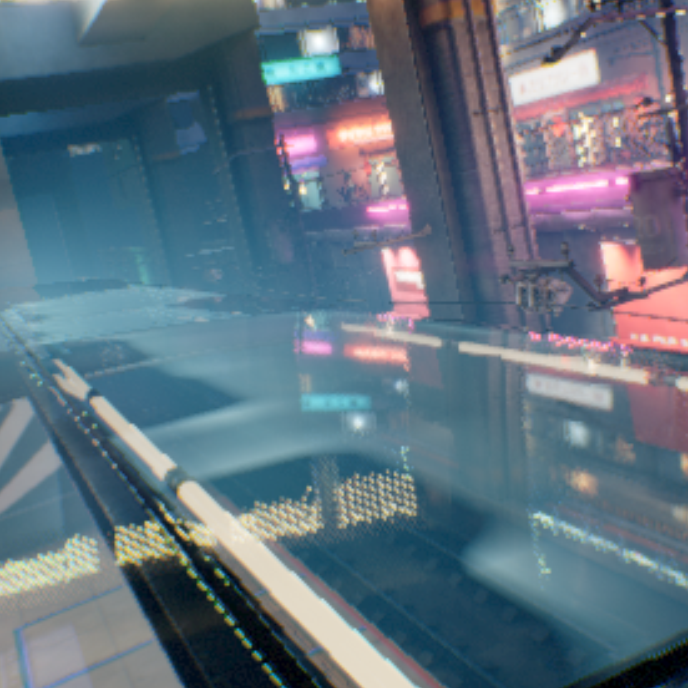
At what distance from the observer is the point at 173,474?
3440 mm

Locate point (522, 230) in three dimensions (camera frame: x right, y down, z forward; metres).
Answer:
(4.02, -2.58, 17.40)

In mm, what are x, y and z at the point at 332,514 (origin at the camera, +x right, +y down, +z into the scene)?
(-231, 4814, 23391)

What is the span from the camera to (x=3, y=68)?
81.1 feet

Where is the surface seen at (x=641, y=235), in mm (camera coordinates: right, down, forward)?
(4841, -1783, 12499)

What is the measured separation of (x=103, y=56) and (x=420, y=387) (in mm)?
14977

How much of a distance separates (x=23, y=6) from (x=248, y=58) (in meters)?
7.48

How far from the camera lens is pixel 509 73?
126 ft

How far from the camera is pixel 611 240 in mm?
16710

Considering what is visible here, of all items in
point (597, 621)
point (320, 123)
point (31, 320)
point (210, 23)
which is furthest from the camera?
point (320, 123)

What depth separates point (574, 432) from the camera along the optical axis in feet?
65.1

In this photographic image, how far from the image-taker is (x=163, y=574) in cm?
233

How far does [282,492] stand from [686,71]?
2162 centimetres

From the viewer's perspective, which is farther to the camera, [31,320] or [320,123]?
[320,123]

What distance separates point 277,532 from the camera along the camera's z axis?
22.8 metres

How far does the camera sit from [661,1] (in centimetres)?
1219

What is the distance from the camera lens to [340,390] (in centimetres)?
3186

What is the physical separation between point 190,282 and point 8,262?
20395mm

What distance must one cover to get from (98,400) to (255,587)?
42.9 feet

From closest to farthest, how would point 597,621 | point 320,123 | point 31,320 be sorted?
1. point 31,320
2. point 597,621
3. point 320,123

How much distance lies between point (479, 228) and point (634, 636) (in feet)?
28.2

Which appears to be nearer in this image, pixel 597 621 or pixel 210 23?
pixel 597 621
